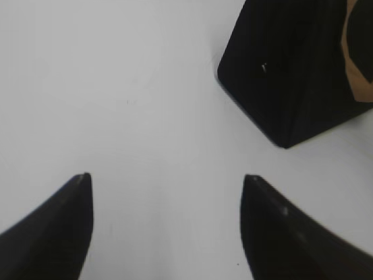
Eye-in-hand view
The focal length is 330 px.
How far must I push the gripper forward so the fingertips line up with the bag located at (x=294, y=54)?
Options: 16.4 centimeters | 27.0 centimeters
-> 27.0 centimeters
Test item: indicate whether the bag located at (x=294, y=54) is located left or right of the gripper.
Options: left | right
-> right
